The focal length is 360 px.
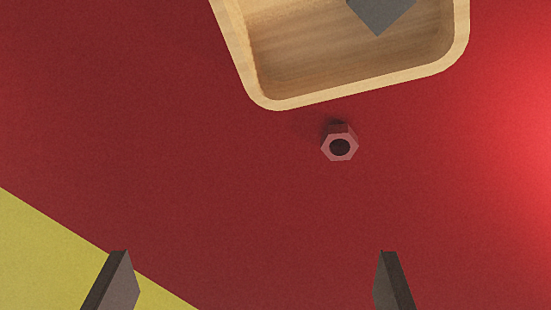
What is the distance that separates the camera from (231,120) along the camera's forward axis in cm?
29.0

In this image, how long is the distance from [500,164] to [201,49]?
25.0cm

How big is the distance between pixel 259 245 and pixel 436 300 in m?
0.21

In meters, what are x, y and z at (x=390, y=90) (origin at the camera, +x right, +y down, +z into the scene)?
(0.083, -0.047, 0.261)

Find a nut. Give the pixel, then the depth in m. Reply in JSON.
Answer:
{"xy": [340, 150], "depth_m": 0.289}

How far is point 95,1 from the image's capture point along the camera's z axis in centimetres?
24.4

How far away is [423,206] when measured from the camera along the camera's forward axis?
32.3 cm

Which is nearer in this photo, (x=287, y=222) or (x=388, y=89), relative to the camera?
(x=388, y=89)

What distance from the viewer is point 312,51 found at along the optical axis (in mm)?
246

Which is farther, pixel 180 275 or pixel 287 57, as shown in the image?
pixel 180 275

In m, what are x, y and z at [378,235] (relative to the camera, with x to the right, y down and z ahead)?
(0.100, 0.079, 0.352)

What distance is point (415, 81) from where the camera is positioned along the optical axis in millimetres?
255

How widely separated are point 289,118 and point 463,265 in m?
0.24

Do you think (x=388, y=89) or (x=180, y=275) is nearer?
(x=388, y=89)

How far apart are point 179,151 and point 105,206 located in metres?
0.12

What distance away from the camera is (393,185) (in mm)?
313

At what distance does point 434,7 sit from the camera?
0.22 metres

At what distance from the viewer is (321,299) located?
425 mm
